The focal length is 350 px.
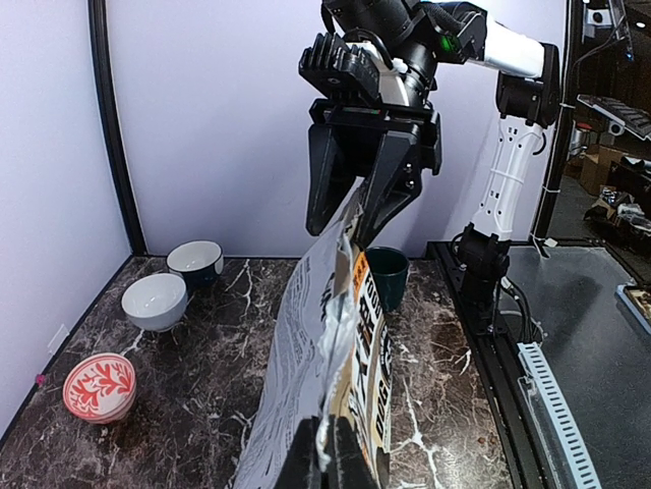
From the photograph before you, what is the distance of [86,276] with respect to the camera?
2.070ft

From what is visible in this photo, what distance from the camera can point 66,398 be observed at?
0.35 meters

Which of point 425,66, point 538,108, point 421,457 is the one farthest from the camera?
point 538,108

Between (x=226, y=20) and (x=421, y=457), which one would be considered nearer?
(x=421, y=457)

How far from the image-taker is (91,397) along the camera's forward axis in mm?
398

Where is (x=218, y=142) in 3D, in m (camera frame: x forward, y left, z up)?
(0.704, 0.211, 0.221)

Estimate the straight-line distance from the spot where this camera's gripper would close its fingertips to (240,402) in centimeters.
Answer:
39.7

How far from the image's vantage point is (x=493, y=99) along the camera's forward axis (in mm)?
631

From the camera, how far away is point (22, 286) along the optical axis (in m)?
0.45

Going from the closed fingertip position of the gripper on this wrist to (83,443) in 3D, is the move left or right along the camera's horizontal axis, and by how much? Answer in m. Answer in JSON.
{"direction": "left", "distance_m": 0.323}

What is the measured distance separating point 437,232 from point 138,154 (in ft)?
2.38

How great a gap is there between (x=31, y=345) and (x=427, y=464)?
646mm

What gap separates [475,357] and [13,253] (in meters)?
0.77

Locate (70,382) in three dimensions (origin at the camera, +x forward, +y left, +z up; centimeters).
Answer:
(38.1, 34.7, -19.2)

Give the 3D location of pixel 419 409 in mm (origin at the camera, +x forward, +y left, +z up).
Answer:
(422, -138, -219)

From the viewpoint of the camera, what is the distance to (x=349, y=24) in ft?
0.78

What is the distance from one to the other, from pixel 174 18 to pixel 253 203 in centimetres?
44.6

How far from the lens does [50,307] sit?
51.2 centimetres

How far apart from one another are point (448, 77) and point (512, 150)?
0.25 m

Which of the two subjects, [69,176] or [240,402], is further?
[69,176]

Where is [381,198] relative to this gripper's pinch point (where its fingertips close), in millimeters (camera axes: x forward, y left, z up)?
(130, -40, 85)

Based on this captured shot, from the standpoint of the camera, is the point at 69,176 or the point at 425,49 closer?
the point at 425,49

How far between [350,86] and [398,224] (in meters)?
0.61

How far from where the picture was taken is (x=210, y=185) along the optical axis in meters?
0.75

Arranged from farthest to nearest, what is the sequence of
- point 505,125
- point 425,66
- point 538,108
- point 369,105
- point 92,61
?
1. point 92,61
2. point 505,125
3. point 538,108
4. point 425,66
5. point 369,105

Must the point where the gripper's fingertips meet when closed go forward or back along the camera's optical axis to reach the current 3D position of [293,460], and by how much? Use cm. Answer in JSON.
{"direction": "back", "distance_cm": 2.4}

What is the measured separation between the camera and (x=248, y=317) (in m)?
0.59
